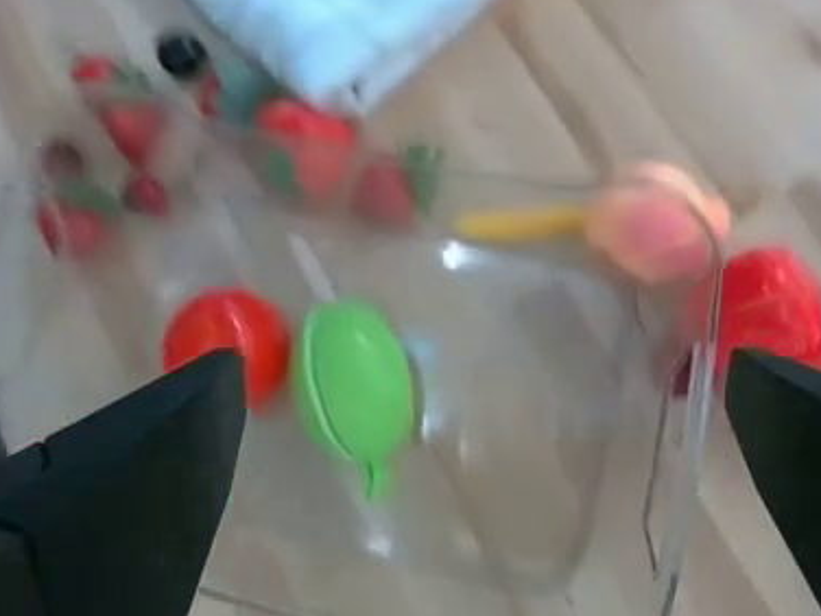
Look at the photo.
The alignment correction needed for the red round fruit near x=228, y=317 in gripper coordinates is 100 mm left and 75 mm down.
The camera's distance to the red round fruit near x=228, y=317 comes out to 301 mm.
